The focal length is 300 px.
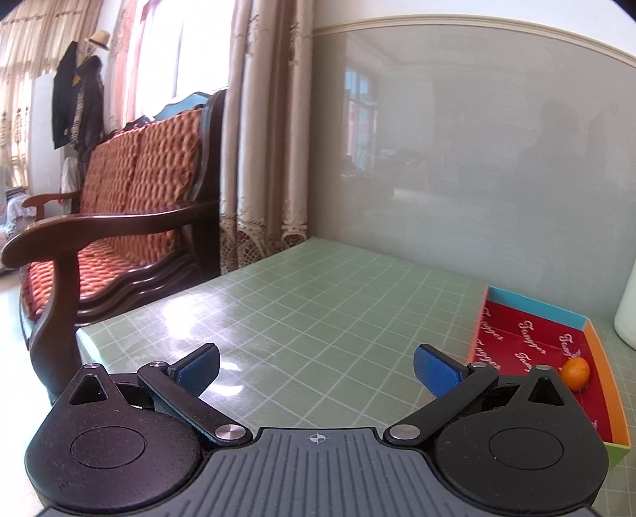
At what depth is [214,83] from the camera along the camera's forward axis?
3.024 feet

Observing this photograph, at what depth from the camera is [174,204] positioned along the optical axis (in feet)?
2.380

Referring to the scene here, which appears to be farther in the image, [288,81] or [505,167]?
[288,81]

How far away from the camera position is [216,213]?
0.738 m

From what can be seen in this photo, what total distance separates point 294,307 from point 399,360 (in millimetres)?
156

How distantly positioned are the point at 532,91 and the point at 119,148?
1.500 metres

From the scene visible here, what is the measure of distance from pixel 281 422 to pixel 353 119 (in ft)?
2.009

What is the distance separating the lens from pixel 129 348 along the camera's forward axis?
0.271 metres

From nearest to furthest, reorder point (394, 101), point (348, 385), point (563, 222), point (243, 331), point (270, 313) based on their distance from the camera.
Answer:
point (348, 385) < point (243, 331) < point (270, 313) < point (563, 222) < point (394, 101)

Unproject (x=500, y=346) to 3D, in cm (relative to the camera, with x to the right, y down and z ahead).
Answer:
(23.0, 9.1, 31.5)

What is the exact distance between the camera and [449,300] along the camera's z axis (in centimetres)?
43.0

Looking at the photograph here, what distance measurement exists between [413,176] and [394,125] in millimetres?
117

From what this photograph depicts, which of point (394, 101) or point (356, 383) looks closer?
point (356, 383)

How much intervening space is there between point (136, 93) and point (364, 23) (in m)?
1.537

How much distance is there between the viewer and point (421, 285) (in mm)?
475

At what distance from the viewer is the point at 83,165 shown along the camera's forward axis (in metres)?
1.493

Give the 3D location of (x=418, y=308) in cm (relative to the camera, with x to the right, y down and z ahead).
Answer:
(14.3, 4.8, 40.1)

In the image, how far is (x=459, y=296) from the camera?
0.443m

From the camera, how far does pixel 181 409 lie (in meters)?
0.067

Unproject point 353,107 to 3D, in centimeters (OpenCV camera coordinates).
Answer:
(8.2, -37.6, 58.7)

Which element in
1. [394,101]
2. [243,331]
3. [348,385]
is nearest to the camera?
[348,385]

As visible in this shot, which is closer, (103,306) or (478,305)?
(478,305)

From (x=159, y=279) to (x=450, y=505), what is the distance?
77.1cm
